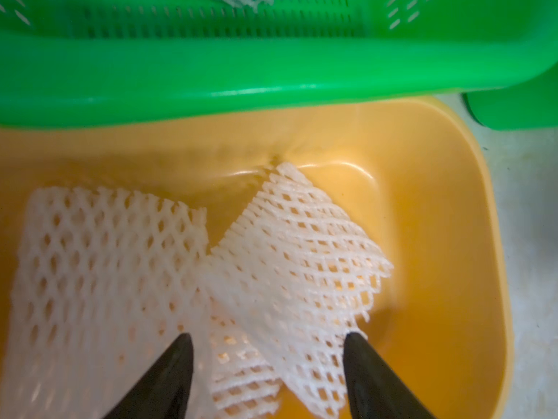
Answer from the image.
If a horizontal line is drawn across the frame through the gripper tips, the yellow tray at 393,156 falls above it.
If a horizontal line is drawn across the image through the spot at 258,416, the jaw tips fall above it.
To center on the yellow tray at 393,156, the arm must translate right.
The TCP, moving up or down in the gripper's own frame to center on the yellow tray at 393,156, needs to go 0.046 m up.
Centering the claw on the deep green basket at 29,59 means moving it 0.046 m left and 0.091 m up.
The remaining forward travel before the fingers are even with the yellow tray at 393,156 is 0.089 m.
